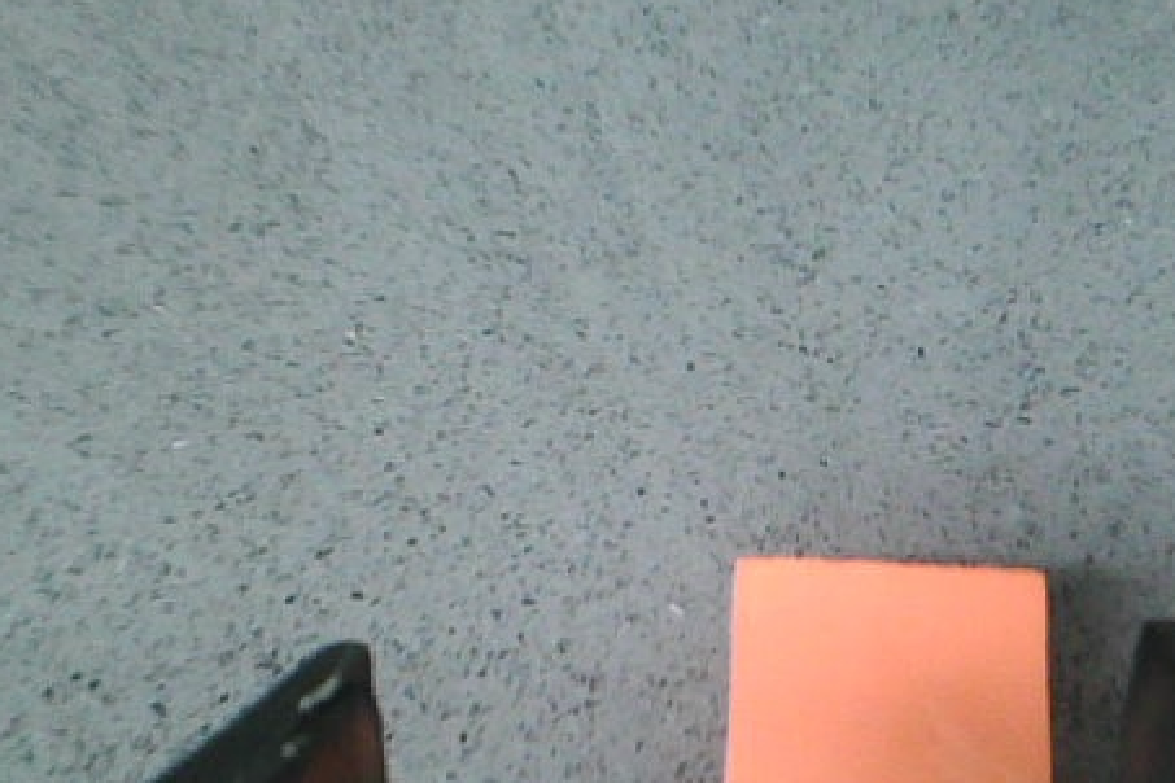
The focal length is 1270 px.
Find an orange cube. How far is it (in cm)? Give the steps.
Location: (888, 779)
Edges: (729, 738), (1047, 754)
Apparent size = sqrt((1047 - 729)^2 + (754 - 738)^2) = 318 px
Actual size ≈ 5.7 cm
Distance from the camera = focal length * actual size / apparent size = 1270 * 5.7 / 318 = 22.8 cm
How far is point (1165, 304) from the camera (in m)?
0.333
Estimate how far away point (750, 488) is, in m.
0.316
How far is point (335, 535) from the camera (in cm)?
31.4
